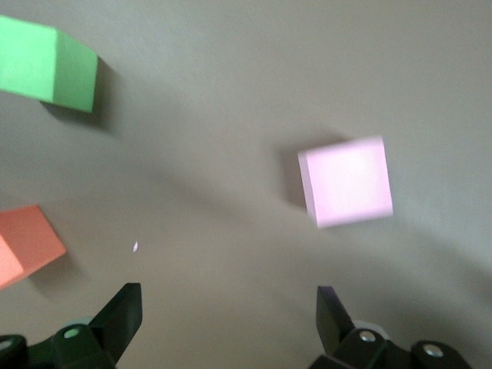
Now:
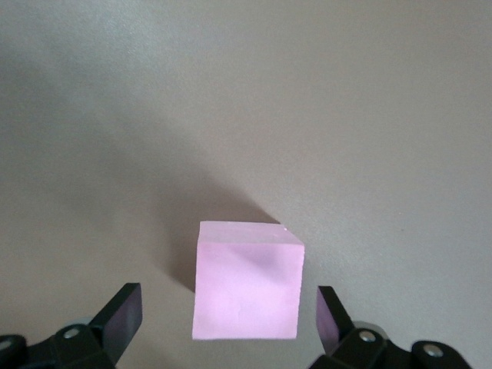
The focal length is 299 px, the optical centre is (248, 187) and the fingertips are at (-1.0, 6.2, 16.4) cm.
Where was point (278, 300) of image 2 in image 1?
[373, 184]
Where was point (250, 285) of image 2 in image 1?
[351, 177]
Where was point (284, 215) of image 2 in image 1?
[361, 132]
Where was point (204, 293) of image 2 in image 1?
[319, 191]
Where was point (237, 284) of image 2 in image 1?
[341, 180]
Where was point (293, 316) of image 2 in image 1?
[386, 191]
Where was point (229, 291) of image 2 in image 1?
[336, 186]
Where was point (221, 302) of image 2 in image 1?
[332, 194]
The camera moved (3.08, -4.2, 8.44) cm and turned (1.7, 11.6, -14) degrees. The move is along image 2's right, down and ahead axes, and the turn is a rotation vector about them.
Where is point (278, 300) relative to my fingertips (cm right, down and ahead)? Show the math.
Same point in image 1: (373, 184)
Lens distortion: small
Without the rotation = (373, 184) rotated by (-1.7, -11.6, 14) degrees = (303, 214)
Disparity in y = 214 − 300 = -86 px
Pixels from centre = 214 − 187 = 27 px
Depth = (focal length × move down − pixels from centre × move ahead) ÷ disparity = (299 × (-4.2) − 27 × 8.44) ÷ (-86) = (-1255.8 − 227.88) ÷ (-86) = -1483.68 ÷ (-86) = 17.3 cm
Right of the camera = (x − centre x) × depth ÷ focal length = (278 − 248) × 17.3 ÷ 299 = 1.7 cm
Down from the camera = (y − centre y) × depth ÷ focal length = (300 − 187) × 17.3 ÷ 299 = 6.5 cm
Offset = (right, down, depth) − fingertips = (1.7, 6.5, 17.3) − (-1.0, 6.2, 16.4) = (2.7, 0.3, 0.9) cm
Between the fingers? maybe
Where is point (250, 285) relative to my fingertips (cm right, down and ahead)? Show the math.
Same point in image 1: (351, 177)
Lens distortion: small
Without the rotation = (351, 177) rotated by (-1.7, -11.6, 14) degrees = (286, 203)
Disparity in y = 203 − 285 = -82 px
Pixels from centre = 203 − 187 = 16 px
Depth = (focal length × move down − pixels from centre × move ahead) ÷ disparity = (299 × (-4.2) − 16 × 8.44) ÷ (-82) = (-1255.8 − 135.04) ÷ (-82) = -1390.84 ÷ (-82) = 17.0 cm
Right of the camera = (x − centre x) × depth ÷ focal length = (250 − 248) × 17.0 ÷ 299 = 0.1 cm
Down from the camera = (y − centre y) × depth ÷ focal length = (285 − 187) × 17.0 ÷ 299 = 5.6 cm
Offset = (right, down, depth) − fingertips = (0.1, 5.6, 17.0) − (-1.0, 6.2, 16.4) = (1.1, -0.6, 0.6) cm
Between the fingers? maybe
